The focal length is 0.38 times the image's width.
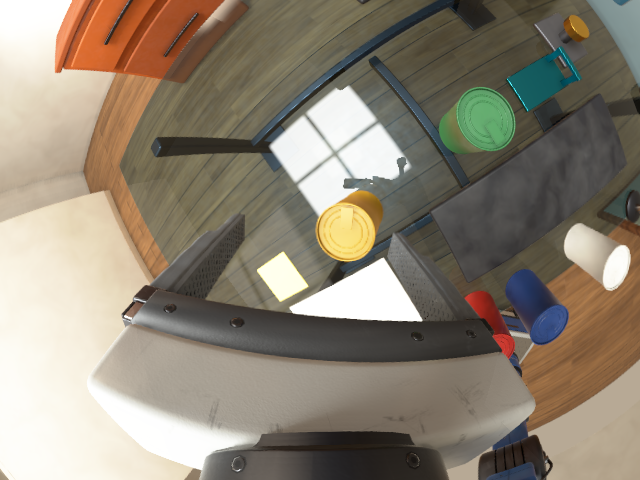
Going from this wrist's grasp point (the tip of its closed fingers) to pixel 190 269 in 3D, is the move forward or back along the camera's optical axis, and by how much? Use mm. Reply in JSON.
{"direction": "back", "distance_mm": 98}

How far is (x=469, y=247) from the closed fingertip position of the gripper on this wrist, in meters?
0.254

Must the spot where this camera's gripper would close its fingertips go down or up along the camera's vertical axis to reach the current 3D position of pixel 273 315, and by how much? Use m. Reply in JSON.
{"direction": "down", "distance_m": 0.028}

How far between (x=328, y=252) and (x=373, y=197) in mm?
119

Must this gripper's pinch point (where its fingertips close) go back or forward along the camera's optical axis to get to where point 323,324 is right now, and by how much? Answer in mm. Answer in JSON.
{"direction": "back", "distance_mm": 134}

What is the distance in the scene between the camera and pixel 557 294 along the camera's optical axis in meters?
0.870

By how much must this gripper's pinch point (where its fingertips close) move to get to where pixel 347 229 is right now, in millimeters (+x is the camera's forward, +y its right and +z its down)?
(61, 32, -8)

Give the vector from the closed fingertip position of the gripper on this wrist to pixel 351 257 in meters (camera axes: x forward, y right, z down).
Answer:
(0.070, 0.037, 0.023)

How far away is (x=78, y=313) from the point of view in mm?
1155

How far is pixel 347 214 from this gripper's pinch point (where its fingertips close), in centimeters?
6.6

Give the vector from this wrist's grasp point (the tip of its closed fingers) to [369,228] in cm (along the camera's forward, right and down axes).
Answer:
(5.2, 5.5, -0.9)

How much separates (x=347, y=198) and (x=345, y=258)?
7.5cm

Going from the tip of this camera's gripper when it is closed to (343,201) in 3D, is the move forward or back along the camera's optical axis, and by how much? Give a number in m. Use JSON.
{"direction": "forward", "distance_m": 0.065}

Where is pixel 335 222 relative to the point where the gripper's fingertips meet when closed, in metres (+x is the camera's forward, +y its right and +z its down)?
(0.063, 0.019, -0.016)

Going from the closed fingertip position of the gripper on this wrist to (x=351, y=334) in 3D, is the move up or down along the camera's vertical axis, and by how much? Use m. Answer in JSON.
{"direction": "down", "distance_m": 0.033}

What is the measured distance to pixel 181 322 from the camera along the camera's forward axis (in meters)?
0.063

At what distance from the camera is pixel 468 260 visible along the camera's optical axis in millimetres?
326

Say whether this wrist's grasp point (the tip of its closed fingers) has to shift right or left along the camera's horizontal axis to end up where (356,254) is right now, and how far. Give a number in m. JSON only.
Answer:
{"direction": "right", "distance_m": 0.043}

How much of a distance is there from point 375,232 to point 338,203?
0.053m

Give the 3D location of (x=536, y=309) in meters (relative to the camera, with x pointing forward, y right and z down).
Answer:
(0.225, 0.291, 0.093)
